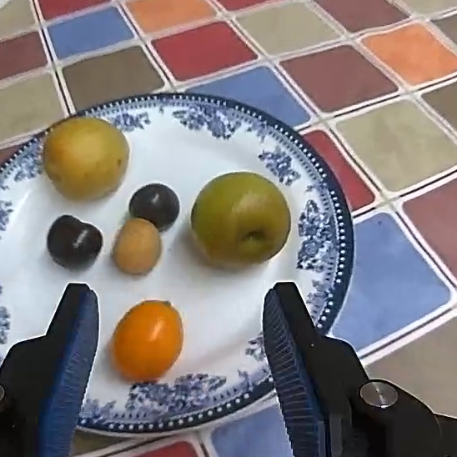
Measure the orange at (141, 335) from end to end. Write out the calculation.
Physical span ≈ 3.1 cm
Endpoints: (122, 316), (172, 366)
Apparent span = √((172 - 122)² + (366 - 316)²) = 71 px
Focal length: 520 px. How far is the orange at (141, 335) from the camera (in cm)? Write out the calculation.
Distance = focal length · physical span / apparent span = 520 · 3.1 / 71 = 22.7 cm
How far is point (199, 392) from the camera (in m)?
0.212
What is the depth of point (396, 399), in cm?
7.5
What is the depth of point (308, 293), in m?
0.239
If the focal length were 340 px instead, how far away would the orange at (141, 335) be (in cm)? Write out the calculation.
Distance = focal length · physical span / apparent span = 340 · 3.1 / 71 = 14.8 cm
